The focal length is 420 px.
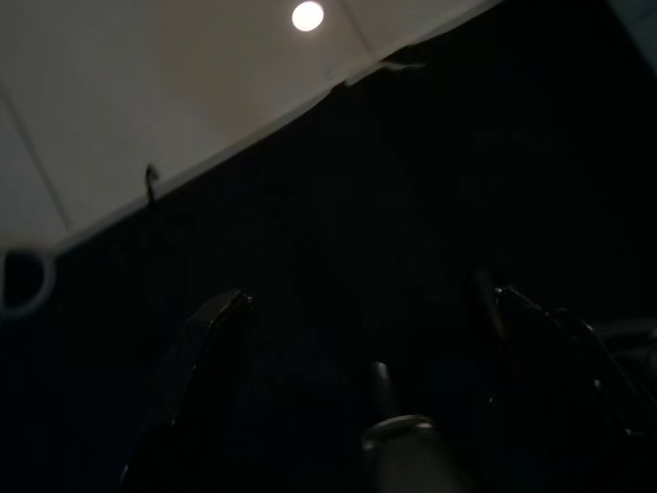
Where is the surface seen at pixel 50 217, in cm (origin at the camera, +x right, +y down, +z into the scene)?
(-44.3, -4.2, 65.2)

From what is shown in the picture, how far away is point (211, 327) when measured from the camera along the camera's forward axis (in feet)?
0.29

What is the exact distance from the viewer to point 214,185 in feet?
2.20

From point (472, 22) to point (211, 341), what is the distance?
0.81m

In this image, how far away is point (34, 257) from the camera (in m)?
0.64

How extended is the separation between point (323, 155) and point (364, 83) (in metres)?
0.14

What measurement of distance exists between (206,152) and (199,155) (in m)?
0.01

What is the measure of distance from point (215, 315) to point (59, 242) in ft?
2.24

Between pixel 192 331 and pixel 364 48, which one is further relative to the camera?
pixel 364 48

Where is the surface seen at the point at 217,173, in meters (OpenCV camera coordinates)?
(-0.187, -0.114, 0.672)

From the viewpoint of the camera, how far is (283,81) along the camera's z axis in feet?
2.31

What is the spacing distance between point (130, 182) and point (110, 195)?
1.52 inches

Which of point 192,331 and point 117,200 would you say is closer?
point 192,331

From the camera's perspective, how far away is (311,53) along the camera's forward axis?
713 millimetres

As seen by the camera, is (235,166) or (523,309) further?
(235,166)

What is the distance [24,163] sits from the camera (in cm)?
66.6

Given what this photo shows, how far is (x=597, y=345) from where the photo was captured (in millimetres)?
82

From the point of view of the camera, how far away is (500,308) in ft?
0.38

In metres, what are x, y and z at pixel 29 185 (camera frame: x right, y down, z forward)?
(-0.477, -0.092, 0.652)

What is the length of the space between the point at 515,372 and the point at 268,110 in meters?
0.67

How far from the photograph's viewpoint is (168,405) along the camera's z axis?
7.0 cm
